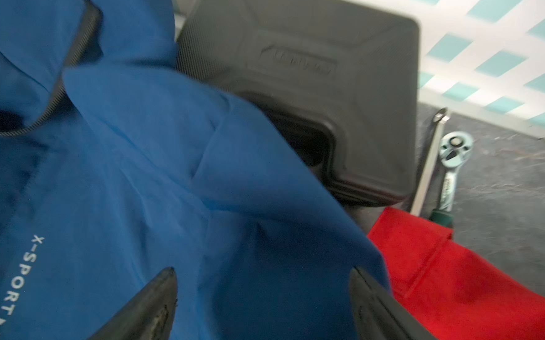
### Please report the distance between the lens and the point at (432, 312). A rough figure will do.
Around 14cm.

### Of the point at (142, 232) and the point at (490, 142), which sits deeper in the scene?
My answer is the point at (490, 142).

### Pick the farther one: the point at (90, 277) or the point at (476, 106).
The point at (476, 106) lies farther out.

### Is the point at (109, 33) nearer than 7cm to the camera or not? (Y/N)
N

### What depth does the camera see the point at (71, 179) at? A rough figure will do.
Roughly 18cm.

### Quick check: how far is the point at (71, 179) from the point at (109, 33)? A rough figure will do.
I get 12cm.

